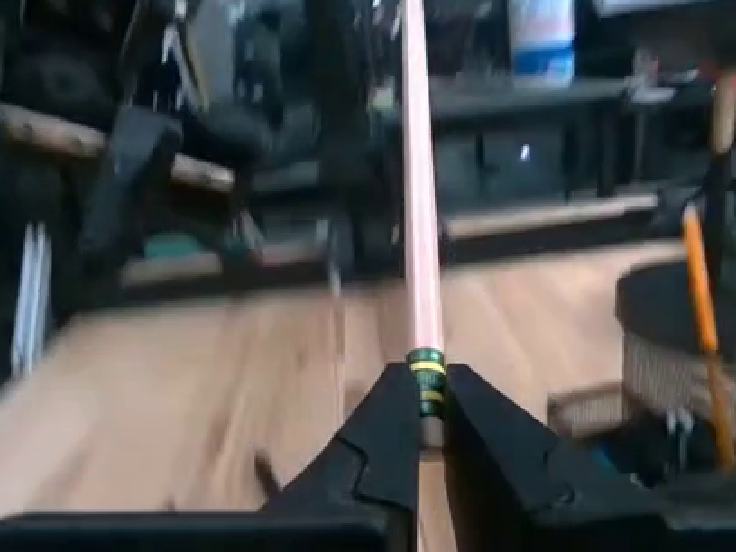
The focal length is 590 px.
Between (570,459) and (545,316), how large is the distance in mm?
494

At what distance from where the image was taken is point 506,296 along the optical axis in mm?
596

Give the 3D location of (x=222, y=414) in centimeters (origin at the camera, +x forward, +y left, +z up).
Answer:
(45.2, 11.2, -10.6)

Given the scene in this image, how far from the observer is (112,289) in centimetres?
70.9

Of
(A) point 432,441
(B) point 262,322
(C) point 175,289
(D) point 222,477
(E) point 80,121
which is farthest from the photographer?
(C) point 175,289

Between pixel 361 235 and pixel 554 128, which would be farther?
pixel 554 128

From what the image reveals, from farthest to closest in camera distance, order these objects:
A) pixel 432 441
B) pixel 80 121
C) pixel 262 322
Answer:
pixel 262 322, pixel 80 121, pixel 432 441

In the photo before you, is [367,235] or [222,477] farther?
[367,235]

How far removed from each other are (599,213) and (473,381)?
30.67 inches

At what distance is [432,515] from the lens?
0.33 metres

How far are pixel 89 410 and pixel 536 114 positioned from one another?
2.907ft

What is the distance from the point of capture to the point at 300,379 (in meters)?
0.49

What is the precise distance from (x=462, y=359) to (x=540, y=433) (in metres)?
0.42

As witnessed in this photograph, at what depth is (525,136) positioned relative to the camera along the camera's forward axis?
116.6 centimetres

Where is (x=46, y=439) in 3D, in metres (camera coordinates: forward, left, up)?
(0.445, 0.245, -0.124)

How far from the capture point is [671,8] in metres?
0.40

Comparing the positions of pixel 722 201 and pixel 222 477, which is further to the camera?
pixel 722 201

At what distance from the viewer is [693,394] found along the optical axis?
30.0 cm

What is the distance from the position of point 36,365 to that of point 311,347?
27.3 centimetres

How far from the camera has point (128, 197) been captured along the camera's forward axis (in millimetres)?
201

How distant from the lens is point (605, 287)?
1.926 ft

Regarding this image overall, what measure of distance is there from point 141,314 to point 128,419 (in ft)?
0.73

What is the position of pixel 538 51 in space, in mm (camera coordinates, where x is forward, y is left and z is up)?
(1108, -323, 424)
